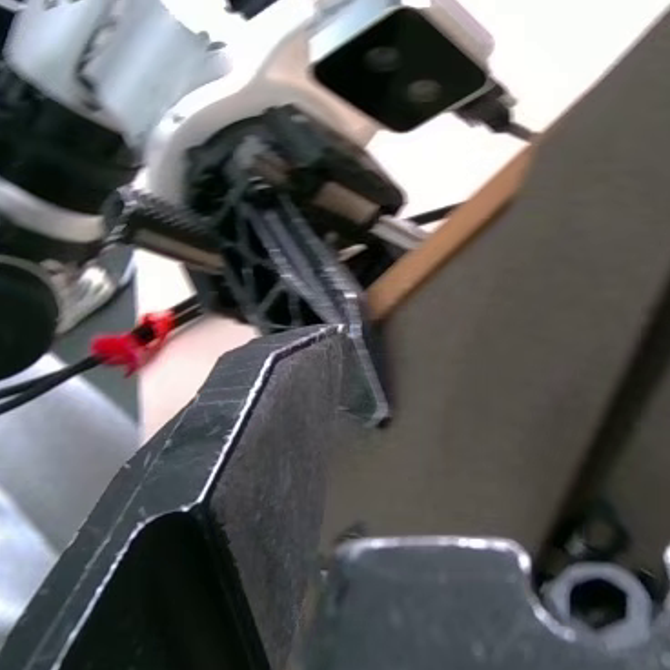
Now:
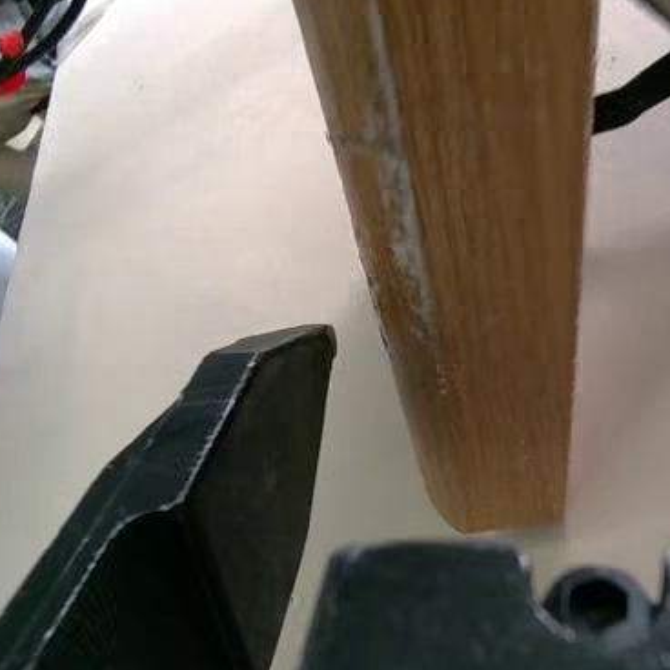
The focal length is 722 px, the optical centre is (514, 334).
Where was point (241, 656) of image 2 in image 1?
on the gripper
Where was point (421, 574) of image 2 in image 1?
on the gripper
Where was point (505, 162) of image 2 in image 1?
out of view
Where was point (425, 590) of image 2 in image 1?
on the gripper
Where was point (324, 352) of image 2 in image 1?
on the gripper
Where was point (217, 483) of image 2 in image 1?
on the gripper
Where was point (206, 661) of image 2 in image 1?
on the gripper
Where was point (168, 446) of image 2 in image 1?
on the gripper
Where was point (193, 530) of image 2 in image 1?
on the gripper
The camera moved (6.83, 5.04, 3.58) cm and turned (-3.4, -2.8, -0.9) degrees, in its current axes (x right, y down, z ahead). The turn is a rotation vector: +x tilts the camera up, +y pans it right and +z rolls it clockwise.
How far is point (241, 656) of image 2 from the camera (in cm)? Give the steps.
In image 1: it moves with the camera, so can't triangulate
Estimated depth ≈ 6.5 cm
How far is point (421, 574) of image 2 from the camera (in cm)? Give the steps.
In image 1: it moves with the camera, so can't triangulate
Estimated depth ≈ 5.3 cm
